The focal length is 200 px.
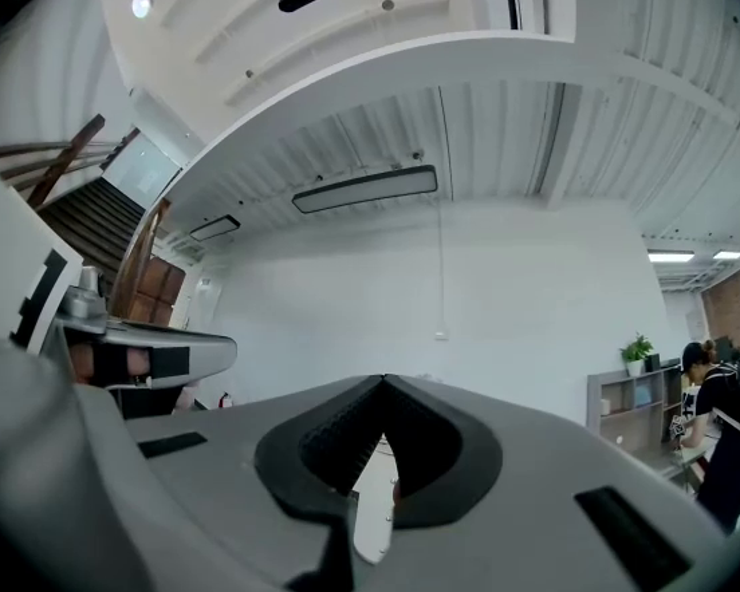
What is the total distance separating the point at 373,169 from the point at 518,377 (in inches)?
76.43

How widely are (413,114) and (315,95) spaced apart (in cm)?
66.9

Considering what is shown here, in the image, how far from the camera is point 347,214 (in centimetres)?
221.4

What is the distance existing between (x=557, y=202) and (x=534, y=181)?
28.1cm

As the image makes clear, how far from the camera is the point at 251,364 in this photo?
1.954 m

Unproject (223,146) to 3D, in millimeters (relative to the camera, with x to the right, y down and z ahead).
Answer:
(-1181, -1134, 1148)

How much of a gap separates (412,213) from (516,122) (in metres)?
1.206

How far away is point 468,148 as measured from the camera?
1.200 m

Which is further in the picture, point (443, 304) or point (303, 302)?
point (303, 302)

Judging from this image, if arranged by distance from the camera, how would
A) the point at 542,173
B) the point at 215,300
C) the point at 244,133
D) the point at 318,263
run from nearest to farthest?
the point at 244,133 < the point at 542,173 < the point at 318,263 < the point at 215,300

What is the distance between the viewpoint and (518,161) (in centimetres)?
117.3

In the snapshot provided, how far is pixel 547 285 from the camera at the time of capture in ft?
3.859

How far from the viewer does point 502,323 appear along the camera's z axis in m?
1.240

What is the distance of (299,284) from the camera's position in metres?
2.088

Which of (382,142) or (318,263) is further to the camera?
(318,263)

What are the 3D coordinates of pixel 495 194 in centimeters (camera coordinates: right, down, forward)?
(118.8, -94.7, 156.4)

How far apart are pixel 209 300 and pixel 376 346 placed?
9.296 ft

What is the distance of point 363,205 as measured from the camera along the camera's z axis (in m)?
2.034

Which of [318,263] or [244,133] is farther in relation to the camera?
[318,263]

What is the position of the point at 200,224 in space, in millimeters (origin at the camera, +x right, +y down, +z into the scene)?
(-2889, -1135, 2743)

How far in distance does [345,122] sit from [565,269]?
2011 millimetres

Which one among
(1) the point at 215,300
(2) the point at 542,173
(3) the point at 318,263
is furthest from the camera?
(1) the point at 215,300

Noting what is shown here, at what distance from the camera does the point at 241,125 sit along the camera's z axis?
38.90 inches
